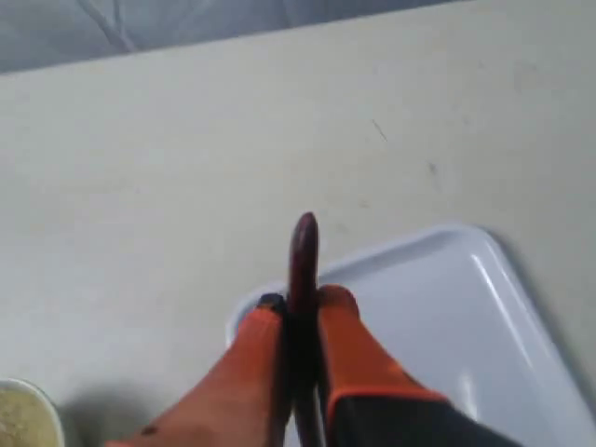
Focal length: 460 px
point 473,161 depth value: 36cm
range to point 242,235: 37cm
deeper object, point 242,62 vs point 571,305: point 242,62
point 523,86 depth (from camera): 38cm
